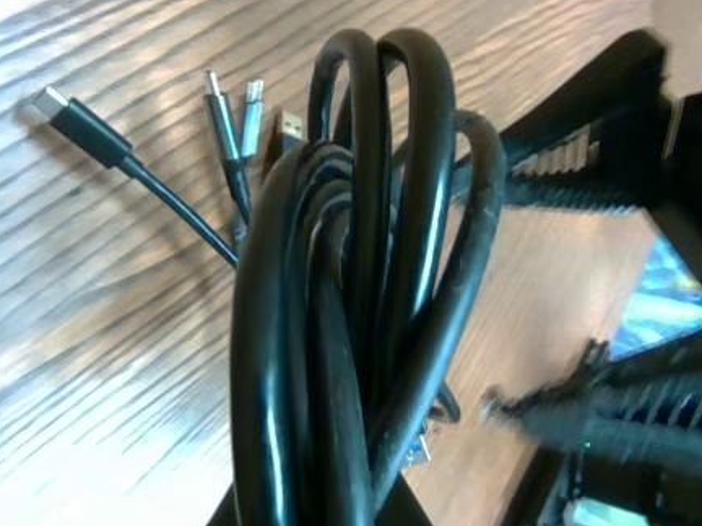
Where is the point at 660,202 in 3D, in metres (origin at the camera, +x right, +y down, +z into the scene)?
(0.114, -0.022, 0.198)

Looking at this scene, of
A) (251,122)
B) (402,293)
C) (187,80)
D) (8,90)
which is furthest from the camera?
(251,122)

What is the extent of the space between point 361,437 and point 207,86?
0.612ft

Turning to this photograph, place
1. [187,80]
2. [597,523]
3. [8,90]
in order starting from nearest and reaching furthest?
[8,90], [187,80], [597,523]

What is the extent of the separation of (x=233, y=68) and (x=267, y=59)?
21mm

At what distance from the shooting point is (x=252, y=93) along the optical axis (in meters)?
0.233

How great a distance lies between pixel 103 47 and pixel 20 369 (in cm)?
11.4

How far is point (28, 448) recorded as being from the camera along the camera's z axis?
6.64 inches

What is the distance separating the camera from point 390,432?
2.87 inches

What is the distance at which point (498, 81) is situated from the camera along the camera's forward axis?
413mm

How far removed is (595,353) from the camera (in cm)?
60.2

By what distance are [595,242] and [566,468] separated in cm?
26.1

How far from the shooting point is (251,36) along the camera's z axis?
0.762 feet

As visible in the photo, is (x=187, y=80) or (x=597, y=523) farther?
(x=597, y=523)

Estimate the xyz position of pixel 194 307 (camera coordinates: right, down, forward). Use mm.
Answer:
(-65, 18, 216)

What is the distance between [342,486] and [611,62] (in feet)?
0.557

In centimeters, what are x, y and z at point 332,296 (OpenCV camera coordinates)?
(-0.3, 0.5, 8.1)

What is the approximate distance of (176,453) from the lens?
21.1cm

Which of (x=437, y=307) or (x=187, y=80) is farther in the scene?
(x=187, y=80)

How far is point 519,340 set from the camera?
0.464 metres

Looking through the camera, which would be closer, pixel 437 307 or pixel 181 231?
pixel 437 307

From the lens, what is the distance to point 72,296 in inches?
7.01

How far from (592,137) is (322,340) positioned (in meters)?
0.151
